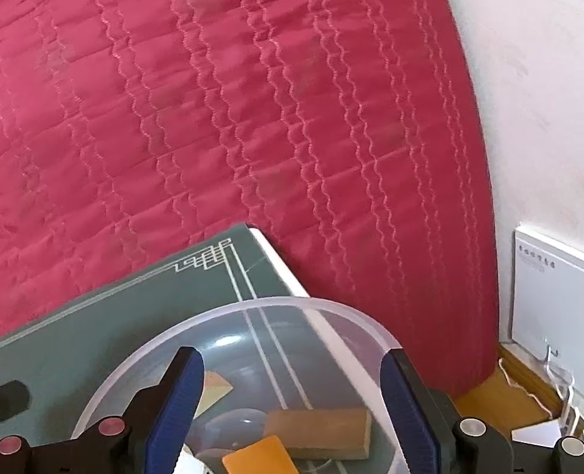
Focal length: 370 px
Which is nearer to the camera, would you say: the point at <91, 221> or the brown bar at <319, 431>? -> the brown bar at <319, 431>
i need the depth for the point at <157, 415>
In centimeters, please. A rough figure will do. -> 8 cm, roughly.
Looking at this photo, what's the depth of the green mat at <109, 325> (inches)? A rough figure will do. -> Somewhere near 16 in.
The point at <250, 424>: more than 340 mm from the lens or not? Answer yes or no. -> no
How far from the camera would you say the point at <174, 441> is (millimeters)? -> 82 mm.
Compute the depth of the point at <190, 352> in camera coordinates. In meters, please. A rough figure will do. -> It's 0.11 m away.
